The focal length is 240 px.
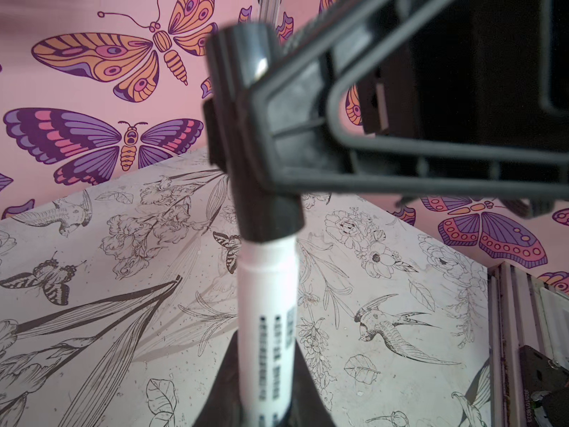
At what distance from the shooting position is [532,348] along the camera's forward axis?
1.384ft

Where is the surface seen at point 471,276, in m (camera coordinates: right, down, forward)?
(0.376, 0.118, 0.528)

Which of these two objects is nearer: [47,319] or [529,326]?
[47,319]

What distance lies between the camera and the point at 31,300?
283mm

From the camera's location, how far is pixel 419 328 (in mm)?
407

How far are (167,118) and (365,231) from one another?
0.510m

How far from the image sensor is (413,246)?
55.1 centimetres

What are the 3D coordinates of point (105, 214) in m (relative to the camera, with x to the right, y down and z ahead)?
(-0.325, 0.001, 0.406)

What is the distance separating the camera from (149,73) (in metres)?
0.453

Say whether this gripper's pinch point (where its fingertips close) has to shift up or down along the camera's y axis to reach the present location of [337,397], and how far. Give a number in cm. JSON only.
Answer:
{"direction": "down", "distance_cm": 16.2}

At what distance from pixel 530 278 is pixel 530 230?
0.103m

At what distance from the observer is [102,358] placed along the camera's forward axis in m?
0.264

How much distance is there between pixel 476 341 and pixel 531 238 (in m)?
0.271

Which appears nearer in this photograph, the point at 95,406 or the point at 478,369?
the point at 95,406

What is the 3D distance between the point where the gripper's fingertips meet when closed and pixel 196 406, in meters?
0.240

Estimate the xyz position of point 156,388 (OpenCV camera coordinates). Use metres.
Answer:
(-0.144, 0.184, 0.260)

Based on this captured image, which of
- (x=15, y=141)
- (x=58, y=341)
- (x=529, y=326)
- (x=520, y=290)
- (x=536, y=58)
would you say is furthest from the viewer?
(x=520, y=290)

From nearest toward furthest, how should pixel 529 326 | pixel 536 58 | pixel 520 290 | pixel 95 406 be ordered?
pixel 536 58
pixel 95 406
pixel 529 326
pixel 520 290

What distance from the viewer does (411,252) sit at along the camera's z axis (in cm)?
53.6

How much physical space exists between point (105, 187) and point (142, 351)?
1.075 ft

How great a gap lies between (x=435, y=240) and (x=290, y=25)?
0.604 meters

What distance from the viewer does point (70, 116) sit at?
376 mm

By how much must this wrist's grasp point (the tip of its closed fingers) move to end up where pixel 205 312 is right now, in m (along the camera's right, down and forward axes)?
(-0.104, 0.082, 0.238)

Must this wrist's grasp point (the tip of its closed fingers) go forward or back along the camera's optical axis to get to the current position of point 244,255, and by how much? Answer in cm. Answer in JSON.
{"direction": "back", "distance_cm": 4.5}

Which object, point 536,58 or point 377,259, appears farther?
point 377,259

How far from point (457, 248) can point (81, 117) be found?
2.781 ft

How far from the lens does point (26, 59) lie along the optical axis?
303 mm
